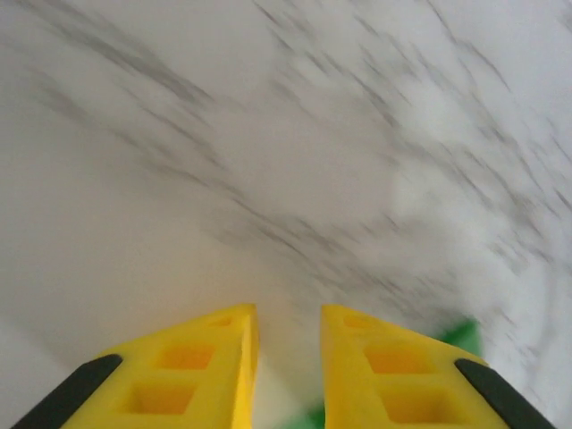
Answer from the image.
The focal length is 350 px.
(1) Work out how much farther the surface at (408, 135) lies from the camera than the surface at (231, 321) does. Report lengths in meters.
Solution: ~0.037 meters
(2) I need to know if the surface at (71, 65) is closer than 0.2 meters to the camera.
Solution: Yes
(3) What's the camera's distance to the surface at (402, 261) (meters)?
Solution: ~0.117 meters
